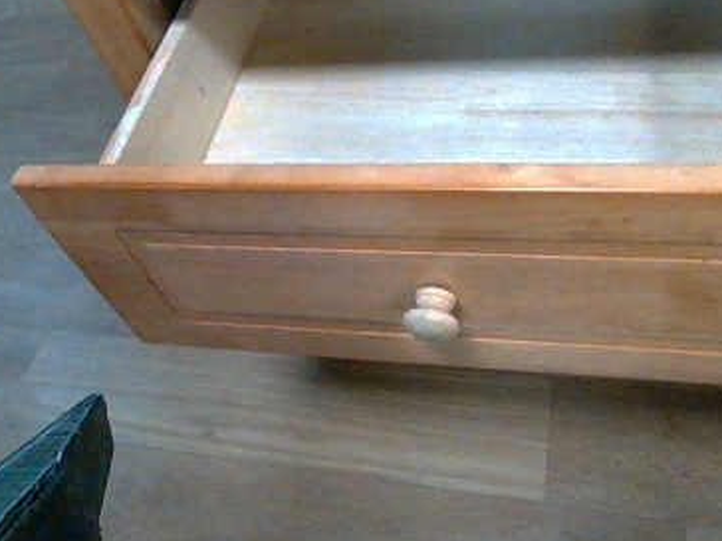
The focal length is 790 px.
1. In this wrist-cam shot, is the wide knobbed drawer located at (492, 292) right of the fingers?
yes
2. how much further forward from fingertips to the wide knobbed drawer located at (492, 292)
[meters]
0.216 m
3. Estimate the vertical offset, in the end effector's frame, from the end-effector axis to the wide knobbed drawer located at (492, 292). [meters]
down 0.126 m
